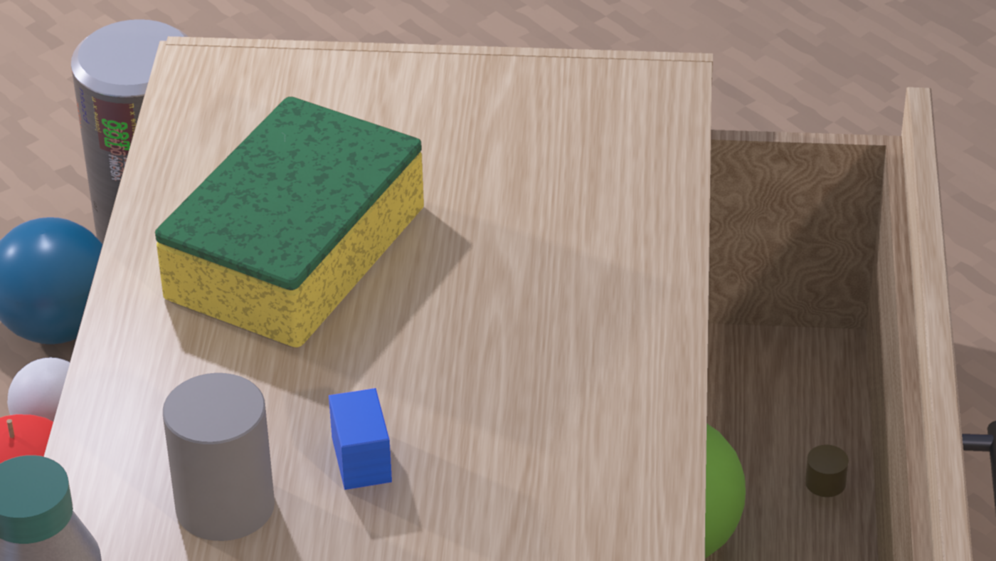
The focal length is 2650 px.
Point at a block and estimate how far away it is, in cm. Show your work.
Location: (360, 438)
Endpoints: (353, 392), (368, 485)
Apparent size = sqrt((368 - 353)**2 + (485 - 392)**2) = 94 px
Actual size ~ 3.9 cm
Depth = focal length * actual size / apparent size = 2650 * 3.9 / 94 = 109.9 cm
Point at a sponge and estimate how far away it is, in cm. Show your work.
Location: (291, 221)
Endpoints: (205, 314), (372, 123)
Apparent size = sqrt((372 - 205)**2 + (314 - 123)**2) = 254 px
Actual size ~ 11.9 cm
Depth = focal length * actual size / apparent size = 2650 * 11.9 / 254 = 124.2 cm
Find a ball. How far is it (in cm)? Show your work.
Location: (47, 278)
Endpoints: (24, 338), (58, 218)
Apparent size = sqrt((58 - 24)**2 + (338 - 218)**2) = 125 px
Actual size ~ 6.5 cm
Depth = focal length * actual size / apparent size = 2650 * 6.5 / 125 = 137.8 cm
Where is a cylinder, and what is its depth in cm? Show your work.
Location: (219, 455)
Endpoints: (210, 373), (227, 539)
Apparent size = sqrt((227 - 210)**2 + (539 - 373)**2) = 167 px
Actual size ~ 6.8 cm
Depth = focal length * actual size / apparent size = 2650 * 6.8 / 167 = 107.9 cm
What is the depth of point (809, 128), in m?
1.54
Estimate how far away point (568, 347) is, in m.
1.15
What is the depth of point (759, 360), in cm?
137.5
